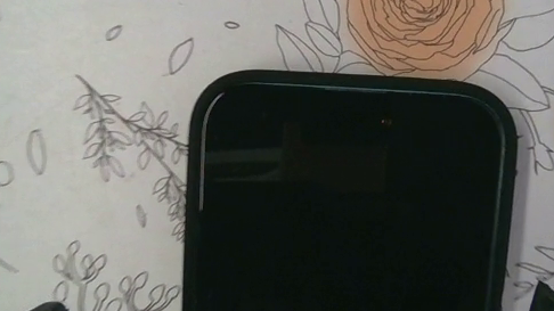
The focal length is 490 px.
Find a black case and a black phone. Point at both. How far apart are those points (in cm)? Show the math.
Black case: at (314, 80), depth ≈ 11.7 cm
Black phone: at (353, 168), depth ≈ 12.0 cm
Offset in the image plane ≈ 2.3 cm
Depth offset = 12.0 − 11.7 = 0.3 cm
Total distance = √(offset in the image plane² + depth offset²) = √(2.3² + 0.3²) = 2.3 cm
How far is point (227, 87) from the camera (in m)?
0.118
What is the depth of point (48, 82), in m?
0.124
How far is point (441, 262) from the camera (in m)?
0.123
